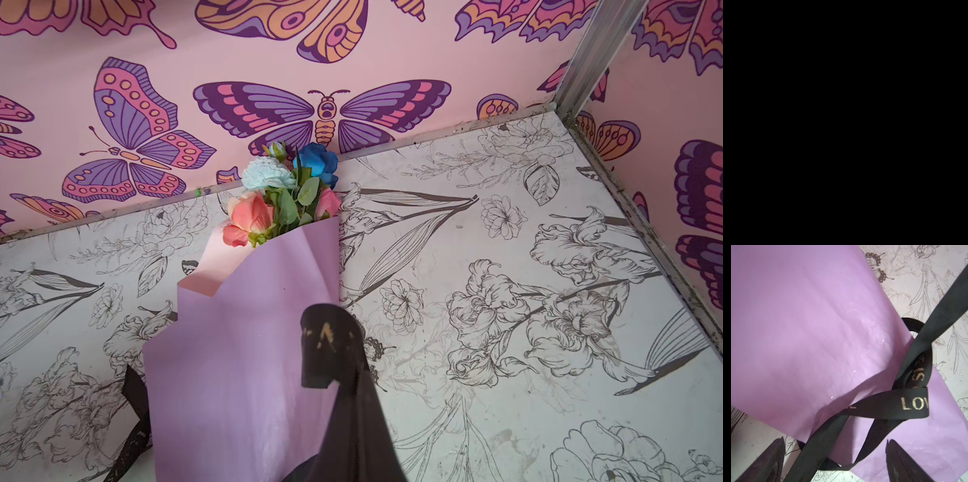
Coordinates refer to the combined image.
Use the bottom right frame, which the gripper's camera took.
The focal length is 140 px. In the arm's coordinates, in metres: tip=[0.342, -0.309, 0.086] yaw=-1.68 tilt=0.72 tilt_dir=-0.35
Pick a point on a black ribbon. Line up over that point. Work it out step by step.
Black ribbon: pixel (913, 405)
Spot straight below the gripper: (824, 434)
Gap right in the image ≈ 0.068 m
Gap up in the image ≈ 0.027 m
Image right, in the arm's axes = (cos(yaw), sin(yaw)) = (cos(-1.68), sin(-1.68)) = (-0.109, -0.994)
Image up, in the arm's axes = (-sin(yaw), cos(yaw)) = (0.994, -0.109)
Move = gap right × image right + gap up × image up = 0.068 × (-0.109, -0.994) + 0.027 × (0.994, -0.109) = (0.019, -0.071) m
Target = tip + move = (0.342, -0.309) + (0.019, -0.071) = (0.361, -0.380) m
Distance to move = √(0.019² + (-0.071)²) = 0.073 m
Lined up before moving (within 0.02 m)? 0.073 ≥ 0.02, so no
